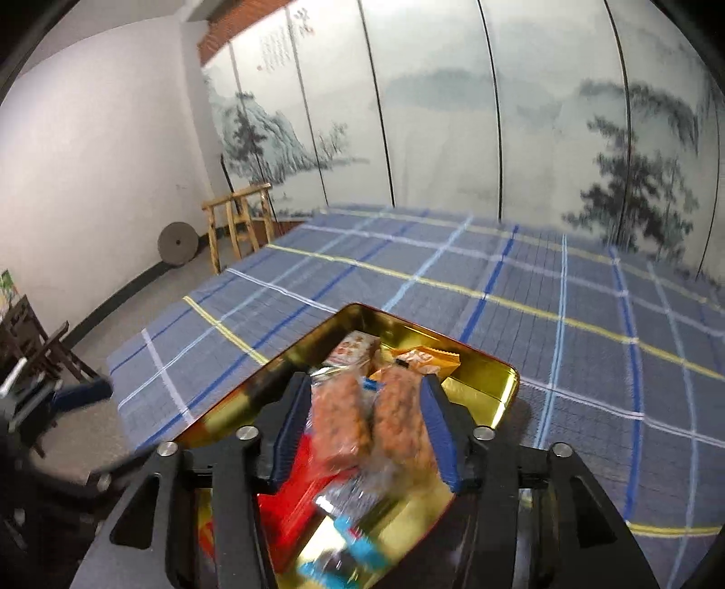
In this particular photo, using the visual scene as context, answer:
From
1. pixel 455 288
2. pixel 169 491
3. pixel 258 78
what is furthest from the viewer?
pixel 258 78

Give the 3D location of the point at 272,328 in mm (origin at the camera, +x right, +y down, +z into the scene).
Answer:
(-119, 27, 349)

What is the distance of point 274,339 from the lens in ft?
1.081

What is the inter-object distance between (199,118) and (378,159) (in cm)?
255.6

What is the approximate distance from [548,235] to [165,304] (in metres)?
2.548

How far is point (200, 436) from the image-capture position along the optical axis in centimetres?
18.5

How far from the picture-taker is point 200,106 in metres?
2.094

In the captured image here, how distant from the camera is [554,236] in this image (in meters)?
0.447

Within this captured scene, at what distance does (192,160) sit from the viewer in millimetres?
2344

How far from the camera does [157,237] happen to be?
234.9 cm

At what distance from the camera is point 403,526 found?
14.7 centimetres

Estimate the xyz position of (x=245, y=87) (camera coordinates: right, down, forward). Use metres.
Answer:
(-0.762, -1.420, 1.265)

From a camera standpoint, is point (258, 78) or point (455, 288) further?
point (258, 78)

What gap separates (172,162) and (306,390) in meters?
3.306

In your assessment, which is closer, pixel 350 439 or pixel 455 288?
pixel 350 439

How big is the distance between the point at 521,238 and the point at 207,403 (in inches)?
21.95

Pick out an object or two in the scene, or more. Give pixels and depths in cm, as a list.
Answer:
- tin (490,376): 20.6 cm

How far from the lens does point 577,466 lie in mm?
53
